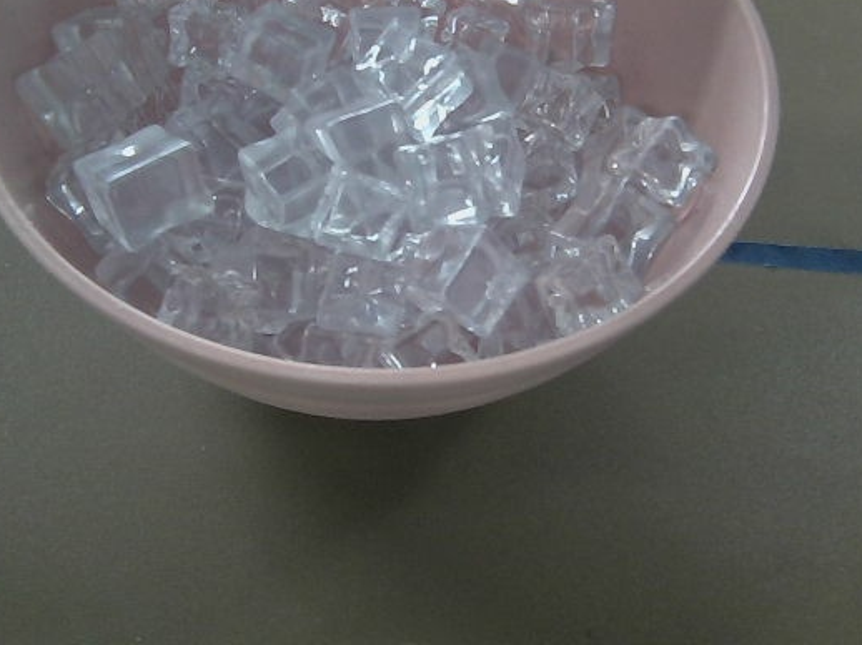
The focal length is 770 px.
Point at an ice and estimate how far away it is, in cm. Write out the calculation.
Position in the image: (143, 187)
Opposite edges: (94, 210), (198, 163)
Size in the image = sqrt((198 - 94)^2 + (210 - 163)^2) = 114 px
Actual size ≈ 2.7 cm
Depth = focal length * actual size / size in the image = 770 * 2.7 / 114 = 18.2 cm
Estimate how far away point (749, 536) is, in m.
0.226
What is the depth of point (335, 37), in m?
0.242
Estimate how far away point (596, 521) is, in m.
0.226
